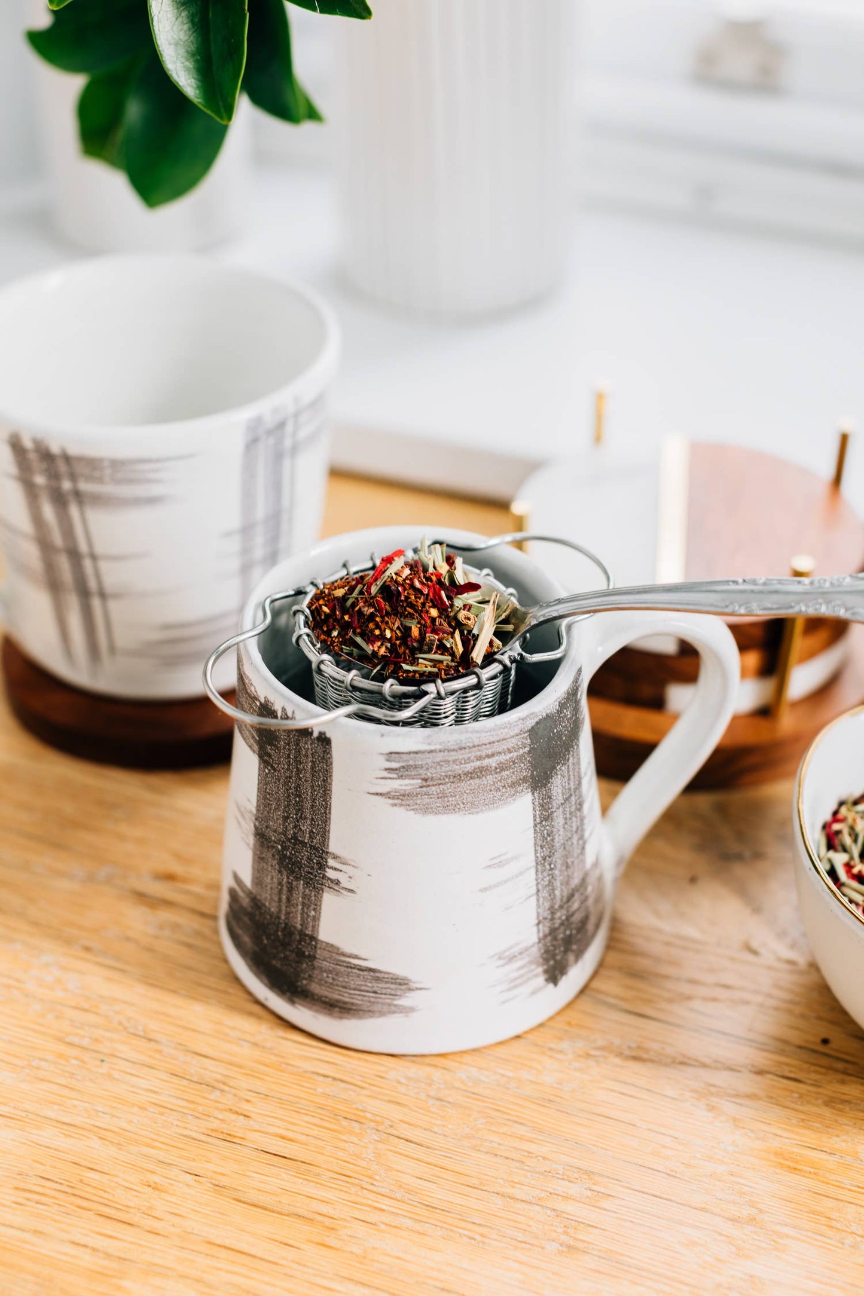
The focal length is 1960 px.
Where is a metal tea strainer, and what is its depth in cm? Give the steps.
Location: (398, 695)
Edge pixels: (207, 691), (611, 582)
Size in pixels = sqrt((611 - 207)^2 + (691 - 582)^2) = 418 px
Physical size ≈ 9.6 cm
Distance = focal length * physical size / size in pixels = 1960 * 9.6 / 418 = 45.0 cm
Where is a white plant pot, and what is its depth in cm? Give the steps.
Location: (112, 195)
Edge pixels: (42, 140), (238, 231)
Size in pixels = sqrt((238 - 42)^2 + (231 - 140)^2) = 216 px
Physical size ≈ 8.6 cm
Distance = focal length * physical size / size in pixels = 1960 * 8.6 / 216 = 78.0 cm
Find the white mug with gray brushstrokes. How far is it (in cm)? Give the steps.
Location: (437, 834)
Edge pixels: (243, 977), (724, 627)
Size in pixels = sqrt((724 - 243)^2 + (977 - 627)^2) = 595 px
Physical size ≈ 13.9 cm
Distance = focal length * physical size / size in pixels = 1960 * 13.9 / 595 = 45.8 cm
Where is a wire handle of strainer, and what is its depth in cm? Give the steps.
Location: (429, 687)
Edge pixels: (215, 703), (608, 571)
Size in pixels = sqrt((608 - 215)^2 + (703 - 571)^2) = 415 px
Physical size ≈ 9.2 cm
Distance = focal length * physical size / size in pixels = 1960 * 9.2 / 415 = 43.5 cm
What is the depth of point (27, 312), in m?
0.56
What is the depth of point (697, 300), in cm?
76.9
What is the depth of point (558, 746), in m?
0.45
